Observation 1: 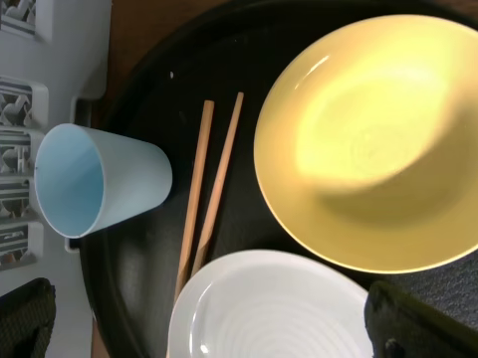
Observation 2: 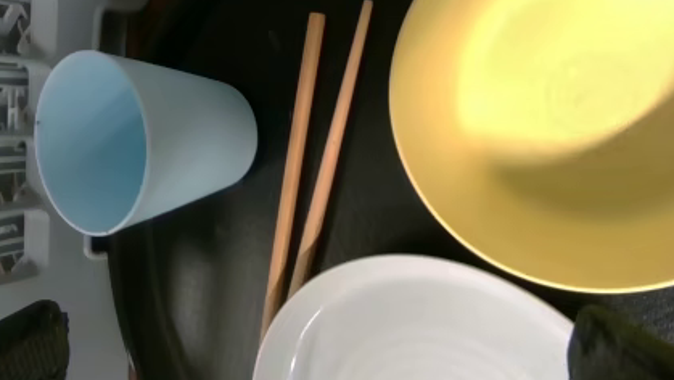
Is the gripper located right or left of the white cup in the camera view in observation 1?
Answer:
right
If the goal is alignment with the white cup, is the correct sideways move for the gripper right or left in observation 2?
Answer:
left
